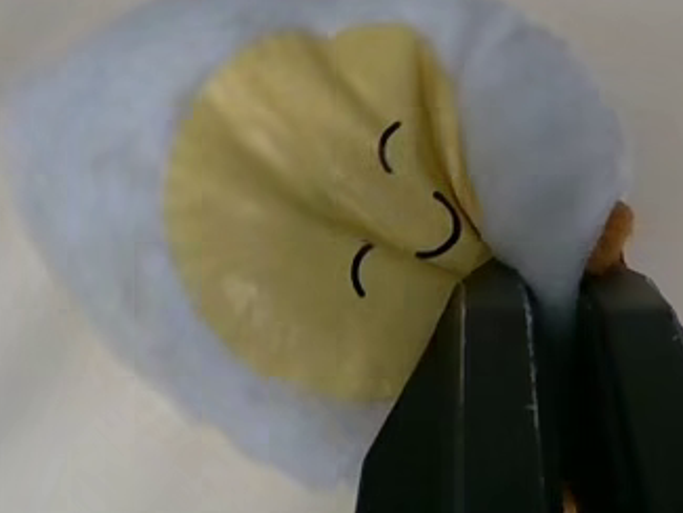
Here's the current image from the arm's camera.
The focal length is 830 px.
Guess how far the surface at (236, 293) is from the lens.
That's 0.106 m.
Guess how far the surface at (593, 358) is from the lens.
That's 0.071 m.
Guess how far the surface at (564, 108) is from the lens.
That's 0.093 m.
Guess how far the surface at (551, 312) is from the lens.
That's 0.085 m.
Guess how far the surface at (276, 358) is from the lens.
That's 0.106 m.
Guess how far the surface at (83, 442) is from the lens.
That's 0.113 m.
